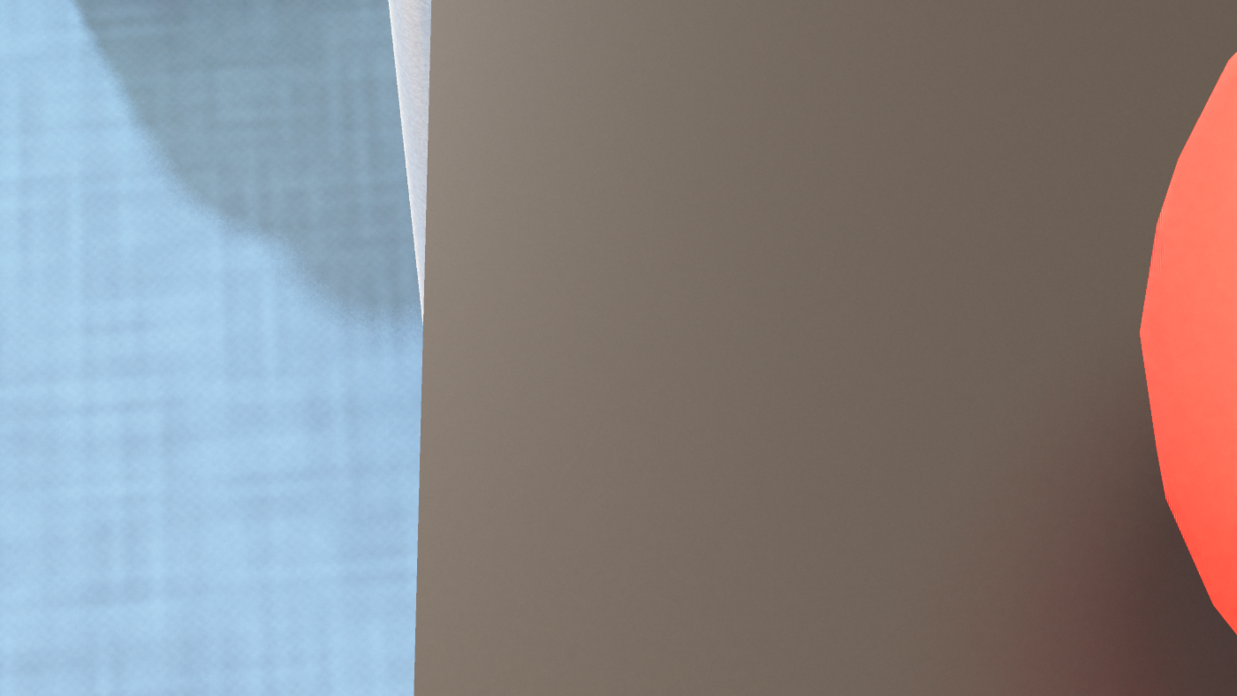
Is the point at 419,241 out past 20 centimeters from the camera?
yep
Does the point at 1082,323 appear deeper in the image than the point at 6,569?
nope
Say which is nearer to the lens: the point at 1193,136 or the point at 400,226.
The point at 1193,136 is the nearer one.
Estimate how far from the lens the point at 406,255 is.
Its depth is about 44.0 centimeters.
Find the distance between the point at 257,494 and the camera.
42.0 centimeters, roughly.
